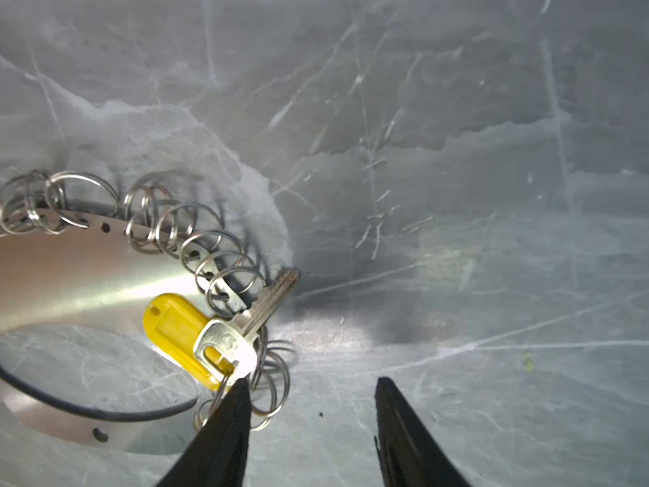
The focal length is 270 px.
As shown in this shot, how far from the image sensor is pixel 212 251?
0.359ft

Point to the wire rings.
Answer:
(228,273)

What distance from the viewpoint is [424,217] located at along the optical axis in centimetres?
9.8

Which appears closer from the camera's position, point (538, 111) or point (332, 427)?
point (538, 111)

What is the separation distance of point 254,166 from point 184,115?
30 mm

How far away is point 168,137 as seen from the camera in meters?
0.099

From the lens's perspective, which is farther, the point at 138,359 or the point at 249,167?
the point at 138,359

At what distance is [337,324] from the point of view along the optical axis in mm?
113

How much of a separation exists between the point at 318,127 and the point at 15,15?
4.61 inches

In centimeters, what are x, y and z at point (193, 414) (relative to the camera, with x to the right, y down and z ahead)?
(-6.4, 7.8, 13.4)

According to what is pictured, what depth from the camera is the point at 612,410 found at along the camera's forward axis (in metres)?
0.112

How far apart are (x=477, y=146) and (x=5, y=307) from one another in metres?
0.218

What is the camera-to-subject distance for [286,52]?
0.088 meters

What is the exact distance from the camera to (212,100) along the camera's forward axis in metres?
0.094

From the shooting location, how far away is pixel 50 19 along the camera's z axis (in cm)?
9.1

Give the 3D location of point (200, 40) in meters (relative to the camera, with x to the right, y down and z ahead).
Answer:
(-0.042, -0.064, 0.089)

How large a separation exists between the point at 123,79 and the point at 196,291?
79 millimetres

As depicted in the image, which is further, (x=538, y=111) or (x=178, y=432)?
(x=178, y=432)
